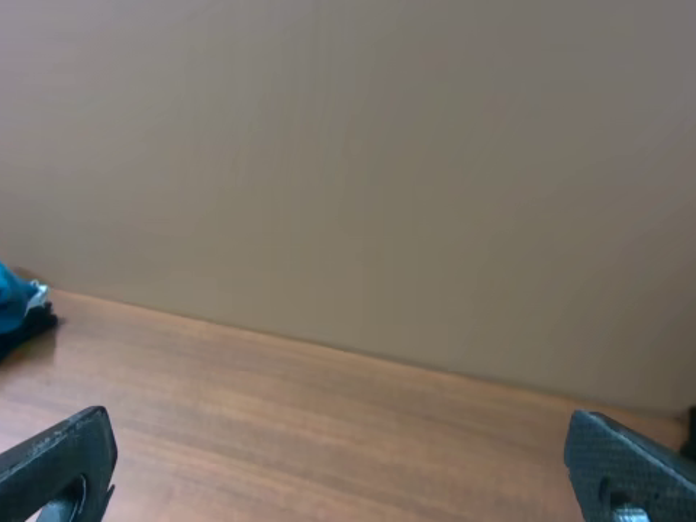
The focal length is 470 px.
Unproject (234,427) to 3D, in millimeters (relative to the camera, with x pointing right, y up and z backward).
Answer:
(-122, -178, -505)

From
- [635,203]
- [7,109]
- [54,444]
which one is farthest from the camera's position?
[7,109]

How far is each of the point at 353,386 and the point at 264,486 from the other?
180mm

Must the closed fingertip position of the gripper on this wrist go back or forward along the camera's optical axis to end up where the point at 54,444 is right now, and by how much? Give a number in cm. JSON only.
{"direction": "back", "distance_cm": 2.0}

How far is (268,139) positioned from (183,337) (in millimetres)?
302

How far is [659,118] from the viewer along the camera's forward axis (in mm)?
458

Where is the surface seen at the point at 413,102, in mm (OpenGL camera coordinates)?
(74, 176, -521)

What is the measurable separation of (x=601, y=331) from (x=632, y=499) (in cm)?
54.4

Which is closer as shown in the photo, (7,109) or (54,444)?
(54,444)

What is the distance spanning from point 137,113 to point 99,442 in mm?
626

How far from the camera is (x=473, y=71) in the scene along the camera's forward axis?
49.2 centimetres

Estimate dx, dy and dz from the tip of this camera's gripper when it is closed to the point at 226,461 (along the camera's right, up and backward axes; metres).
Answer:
(-0.118, -0.162, -0.364)

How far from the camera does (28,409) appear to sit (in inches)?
19.98

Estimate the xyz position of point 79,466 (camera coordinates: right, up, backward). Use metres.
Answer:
(-0.047, -0.036, -0.082)

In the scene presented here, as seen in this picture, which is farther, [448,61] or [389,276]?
[389,276]

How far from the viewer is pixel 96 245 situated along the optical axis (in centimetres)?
72.3

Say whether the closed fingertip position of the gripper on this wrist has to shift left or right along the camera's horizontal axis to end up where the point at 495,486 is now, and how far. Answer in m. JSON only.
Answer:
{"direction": "right", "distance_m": 0.142}

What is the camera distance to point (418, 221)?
1.865 ft

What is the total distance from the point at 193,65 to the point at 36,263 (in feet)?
1.476

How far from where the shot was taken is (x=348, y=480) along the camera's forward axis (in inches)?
17.59

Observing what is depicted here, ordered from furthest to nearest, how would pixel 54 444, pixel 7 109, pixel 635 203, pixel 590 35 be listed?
pixel 7 109 > pixel 635 203 > pixel 590 35 > pixel 54 444

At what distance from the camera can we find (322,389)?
57.4cm

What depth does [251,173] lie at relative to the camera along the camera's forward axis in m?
0.607

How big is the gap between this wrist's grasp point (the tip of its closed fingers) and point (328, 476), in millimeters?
394

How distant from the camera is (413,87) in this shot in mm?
515

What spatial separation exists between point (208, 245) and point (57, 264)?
292mm

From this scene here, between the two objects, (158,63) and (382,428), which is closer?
(382,428)
